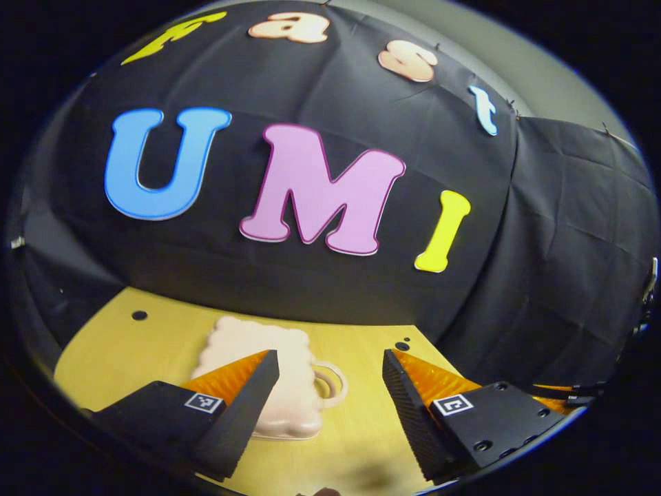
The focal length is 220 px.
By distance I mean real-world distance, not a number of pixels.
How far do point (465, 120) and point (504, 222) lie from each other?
0.493m

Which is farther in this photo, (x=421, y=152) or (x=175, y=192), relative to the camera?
(x=421, y=152)

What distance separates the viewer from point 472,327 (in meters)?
0.780

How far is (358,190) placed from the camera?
0.512 meters

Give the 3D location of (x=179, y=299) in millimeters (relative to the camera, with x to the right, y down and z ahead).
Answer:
(-491, 184, 583)

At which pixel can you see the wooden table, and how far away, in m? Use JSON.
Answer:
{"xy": [169, 344], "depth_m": 0.416}

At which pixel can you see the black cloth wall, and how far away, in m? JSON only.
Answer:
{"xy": [513, 289], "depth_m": 0.664}

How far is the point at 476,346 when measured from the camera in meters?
0.738

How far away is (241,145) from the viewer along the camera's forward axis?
404 mm

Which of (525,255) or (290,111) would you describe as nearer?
(290,111)

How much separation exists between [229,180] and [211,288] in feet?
1.137

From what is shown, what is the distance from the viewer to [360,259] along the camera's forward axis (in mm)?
600

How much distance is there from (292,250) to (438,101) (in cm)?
67.8

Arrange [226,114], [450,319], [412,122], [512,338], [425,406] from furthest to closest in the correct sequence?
[450,319] → [512,338] → [412,122] → [226,114] → [425,406]

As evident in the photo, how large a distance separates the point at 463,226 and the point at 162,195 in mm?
871

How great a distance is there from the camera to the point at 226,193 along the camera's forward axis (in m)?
0.437

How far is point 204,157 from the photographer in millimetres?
387

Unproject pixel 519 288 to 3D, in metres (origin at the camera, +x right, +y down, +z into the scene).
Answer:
(0.758, 0.183, 0.640)

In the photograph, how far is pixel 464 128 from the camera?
0.536m
